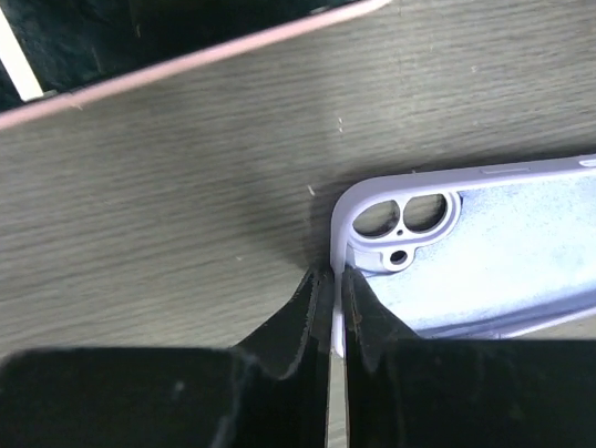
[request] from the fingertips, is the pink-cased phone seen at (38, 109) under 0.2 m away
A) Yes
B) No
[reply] A
